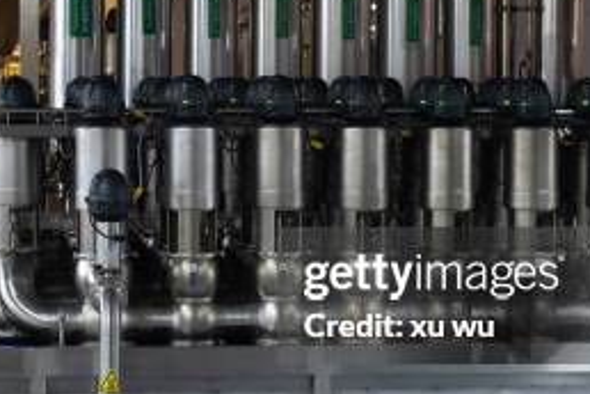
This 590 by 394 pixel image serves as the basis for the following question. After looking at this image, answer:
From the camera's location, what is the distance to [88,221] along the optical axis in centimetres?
444

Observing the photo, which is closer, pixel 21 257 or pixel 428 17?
pixel 21 257

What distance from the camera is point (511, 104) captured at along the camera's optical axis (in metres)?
4.71

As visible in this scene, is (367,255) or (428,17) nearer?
(367,255)

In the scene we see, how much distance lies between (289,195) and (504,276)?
0.82 m

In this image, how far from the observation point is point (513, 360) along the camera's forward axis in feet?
14.1

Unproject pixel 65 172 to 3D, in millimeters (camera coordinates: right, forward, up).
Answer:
(-796, 4744, 82)

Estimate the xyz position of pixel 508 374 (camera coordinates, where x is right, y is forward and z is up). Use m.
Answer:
(0.64, 4.26, -0.53)

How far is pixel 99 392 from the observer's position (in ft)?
12.6

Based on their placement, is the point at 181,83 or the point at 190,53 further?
the point at 190,53

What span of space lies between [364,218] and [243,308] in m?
0.55

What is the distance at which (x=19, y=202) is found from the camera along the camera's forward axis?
4393 millimetres

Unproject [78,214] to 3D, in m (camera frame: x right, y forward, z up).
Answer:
(-0.70, 4.48, -0.06)

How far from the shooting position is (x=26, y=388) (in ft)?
13.3

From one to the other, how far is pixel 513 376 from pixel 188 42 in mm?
2101

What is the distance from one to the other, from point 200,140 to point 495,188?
3.68 feet

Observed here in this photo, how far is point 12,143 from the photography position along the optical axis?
4341mm

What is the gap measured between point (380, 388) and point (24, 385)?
1.07 metres

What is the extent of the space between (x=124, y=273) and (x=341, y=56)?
5.51 ft

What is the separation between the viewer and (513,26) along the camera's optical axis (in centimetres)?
601

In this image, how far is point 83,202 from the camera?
4283 mm
